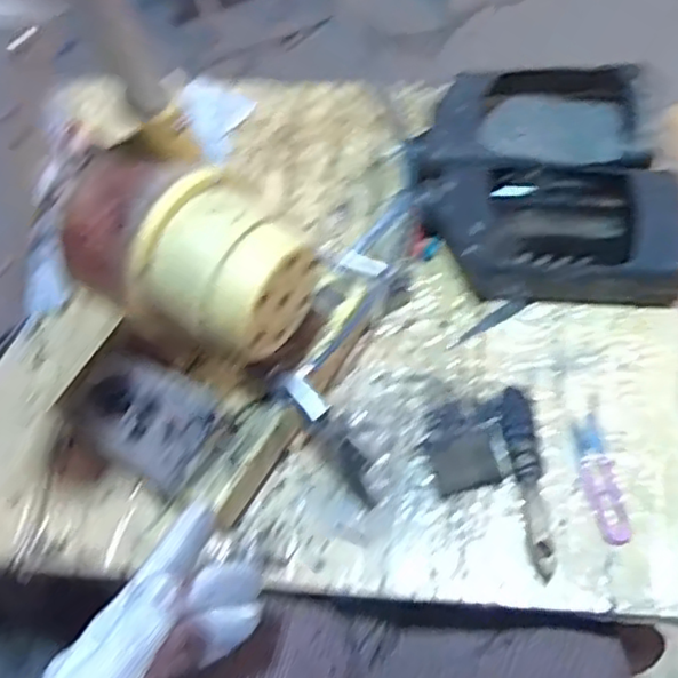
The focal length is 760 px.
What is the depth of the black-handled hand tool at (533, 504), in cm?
57.8
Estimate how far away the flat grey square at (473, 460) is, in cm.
60.1
